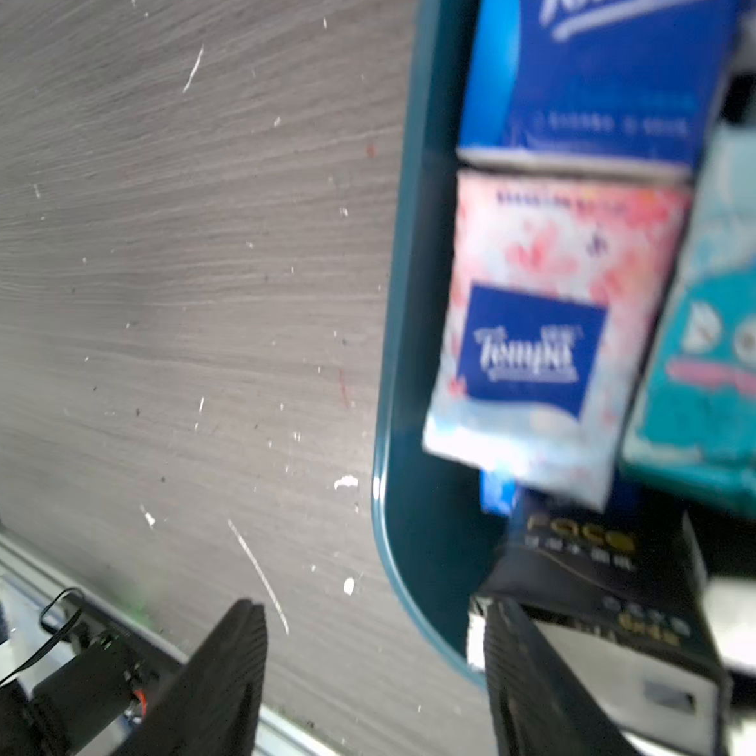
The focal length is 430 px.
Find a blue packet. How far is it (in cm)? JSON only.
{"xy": [590, 70], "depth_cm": 9.1}
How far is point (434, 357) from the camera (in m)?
0.131
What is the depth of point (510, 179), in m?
0.105
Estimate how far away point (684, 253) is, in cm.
9.1
